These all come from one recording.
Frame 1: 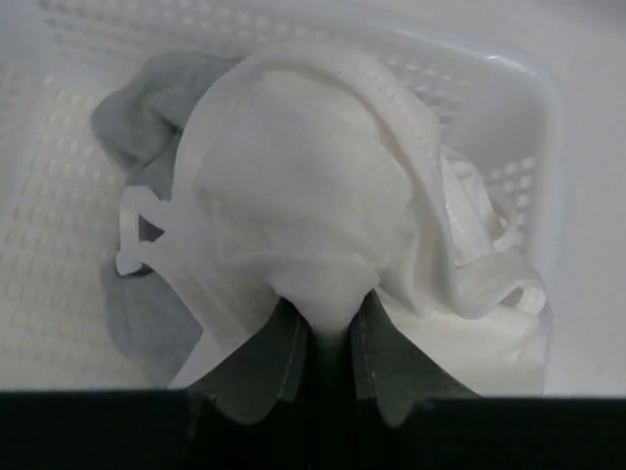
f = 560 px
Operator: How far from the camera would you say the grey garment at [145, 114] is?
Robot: 28.2 centimeters
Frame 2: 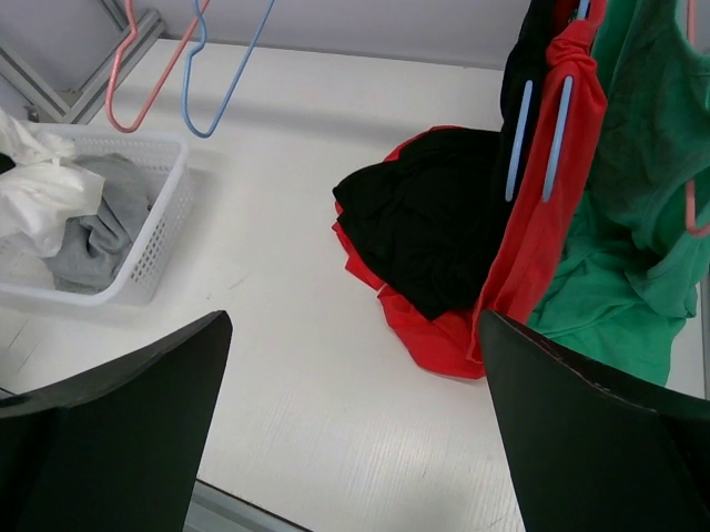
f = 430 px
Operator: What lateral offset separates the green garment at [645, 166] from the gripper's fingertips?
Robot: 20.1 centimeters to the right
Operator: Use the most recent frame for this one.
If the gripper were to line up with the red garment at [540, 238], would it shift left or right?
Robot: right
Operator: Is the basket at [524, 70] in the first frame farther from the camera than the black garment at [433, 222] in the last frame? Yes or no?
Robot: no
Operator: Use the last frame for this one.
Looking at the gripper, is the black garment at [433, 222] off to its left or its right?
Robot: right
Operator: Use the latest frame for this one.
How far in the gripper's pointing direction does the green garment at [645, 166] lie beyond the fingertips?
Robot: 16.3 centimeters
